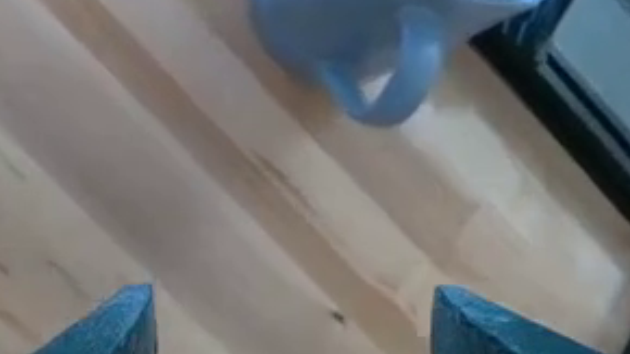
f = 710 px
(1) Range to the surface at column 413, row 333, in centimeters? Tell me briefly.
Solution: That's 29.1 cm.
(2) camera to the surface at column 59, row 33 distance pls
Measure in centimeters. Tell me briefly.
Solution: The surface at column 59, row 33 sits about 24.9 cm away.
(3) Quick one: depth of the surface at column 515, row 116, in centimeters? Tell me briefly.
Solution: About 34.3 cm from the camera.
